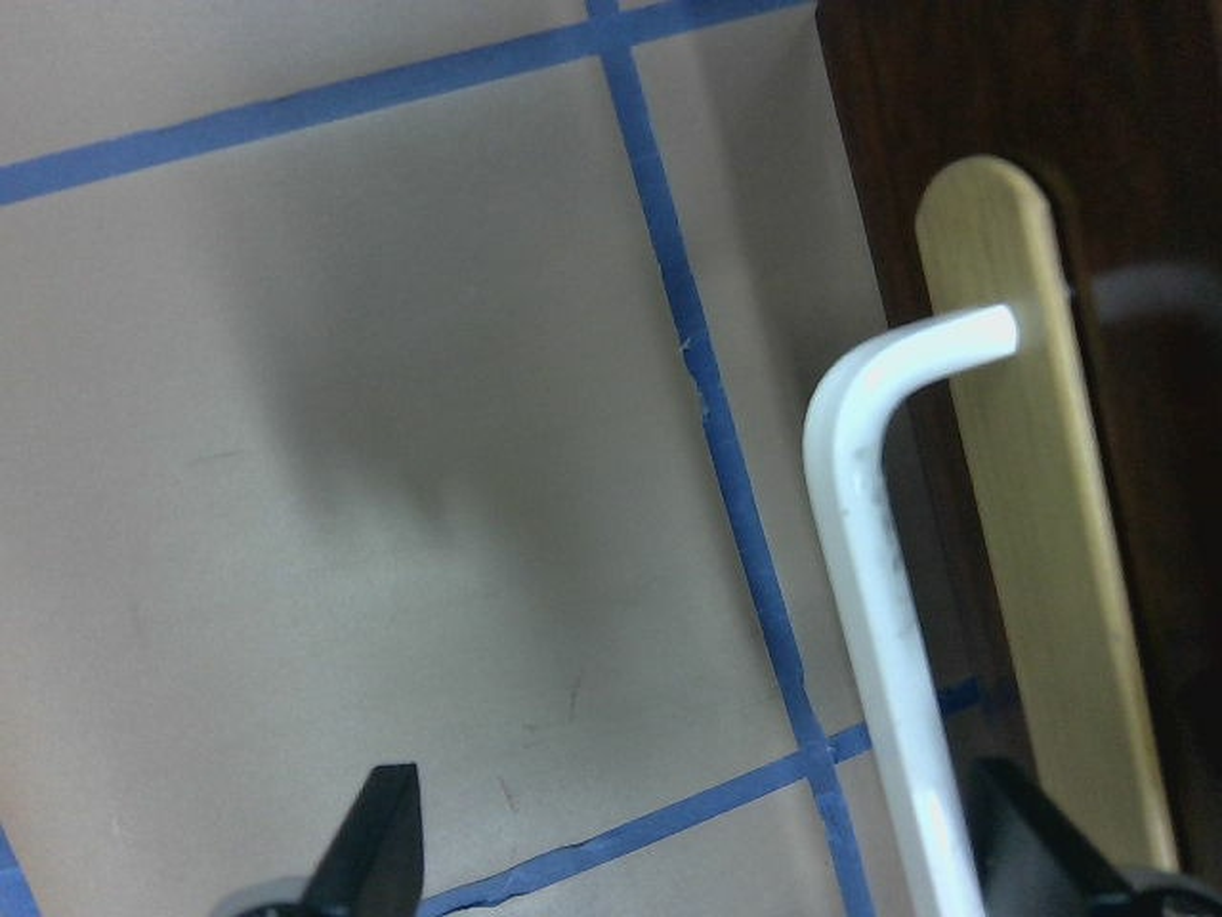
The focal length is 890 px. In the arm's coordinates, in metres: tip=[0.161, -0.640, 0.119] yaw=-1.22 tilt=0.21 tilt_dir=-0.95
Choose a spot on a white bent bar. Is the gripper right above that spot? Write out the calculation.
White bent bar: pixel (854, 402)
Going straight down, the gripper lands at: (581, 622)
Gap right in the picture ≈ 0.036 m
Gap up in the picture ≈ 0.068 m
Picture right, in the arm's axes = (cos(yaw), sin(yaw)) = (cos(-1.22), sin(-1.22)) = (0.344, -0.939)
Picture up, in the arm's axes = (-sin(yaw), cos(yaw)) = (0.939, 0.344)
Move = gap right * picture right + gap up * picture up = 0.036 * (0.344, -0.939) + 0.068 * (0.939, 0.344) = (0.076, -0.010) m
Goal = tip + move = (0.161, -0.640) + (0.076, -0.010) = (0.237, -0.650) m
Length of the move = sqrt(0.076^2 + (-0.010)^2) = 0.077 m
Lined up (within 0.02 m)? 0.077 >= 0.02, so no
